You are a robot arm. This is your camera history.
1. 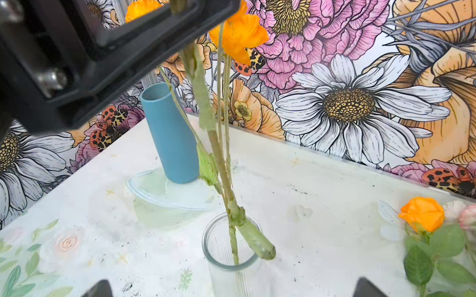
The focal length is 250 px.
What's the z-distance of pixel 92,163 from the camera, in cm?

67.0 cm

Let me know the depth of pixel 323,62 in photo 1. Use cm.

52.1 cm

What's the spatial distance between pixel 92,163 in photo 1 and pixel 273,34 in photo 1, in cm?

56.9 cm

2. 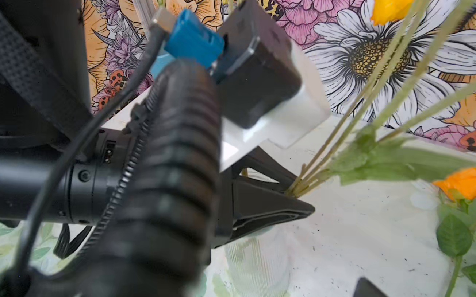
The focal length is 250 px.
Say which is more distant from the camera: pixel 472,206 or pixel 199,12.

pixel 199,12

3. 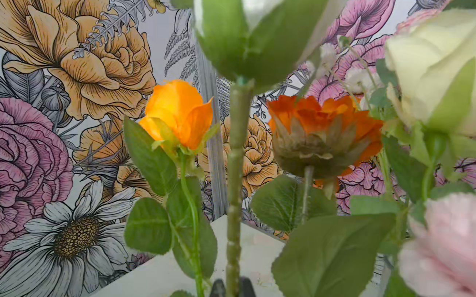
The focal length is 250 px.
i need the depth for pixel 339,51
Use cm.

51.6 cm

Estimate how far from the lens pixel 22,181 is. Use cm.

50.1 cm

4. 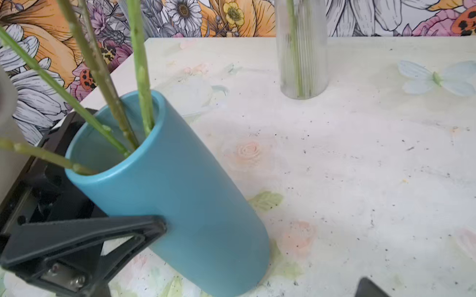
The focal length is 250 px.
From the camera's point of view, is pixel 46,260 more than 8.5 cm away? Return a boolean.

true

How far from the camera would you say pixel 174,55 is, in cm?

67.1 cm

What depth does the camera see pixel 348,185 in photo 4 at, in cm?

32.0 cm

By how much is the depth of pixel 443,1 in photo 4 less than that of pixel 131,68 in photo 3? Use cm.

18.9 cm

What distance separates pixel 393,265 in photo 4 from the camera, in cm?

25.6 cm

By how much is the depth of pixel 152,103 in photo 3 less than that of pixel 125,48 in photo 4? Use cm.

58.9 cm

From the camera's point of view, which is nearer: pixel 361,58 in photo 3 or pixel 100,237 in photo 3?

pixel 361,58 in photo 3

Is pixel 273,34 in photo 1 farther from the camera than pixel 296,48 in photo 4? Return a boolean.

true

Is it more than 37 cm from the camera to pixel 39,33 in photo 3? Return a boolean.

true

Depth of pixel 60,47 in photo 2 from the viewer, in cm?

9.3 cm

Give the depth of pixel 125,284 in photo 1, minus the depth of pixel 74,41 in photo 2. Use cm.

33.8 cm

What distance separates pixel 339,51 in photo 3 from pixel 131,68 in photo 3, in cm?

49.7 cm

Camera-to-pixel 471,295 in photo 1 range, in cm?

34.8 cm

